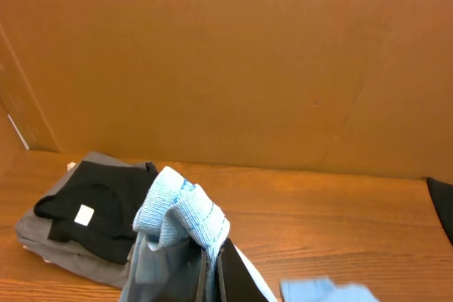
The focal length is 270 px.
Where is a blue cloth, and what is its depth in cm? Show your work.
Pixel: (309, 288)
Opposite edges: (281, 290), (368, 290)
Apparent size = 368 - 281 = 87 px
True size: about 20.5 cm
Depth = focal length * true size / apparent size = 270 * 20.5 / 87 = 63.6 cm
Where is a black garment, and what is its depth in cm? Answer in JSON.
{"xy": [108, 188], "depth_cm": 59.3}
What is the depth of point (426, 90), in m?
0.656
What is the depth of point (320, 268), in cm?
64.8
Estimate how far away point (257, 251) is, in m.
0.665
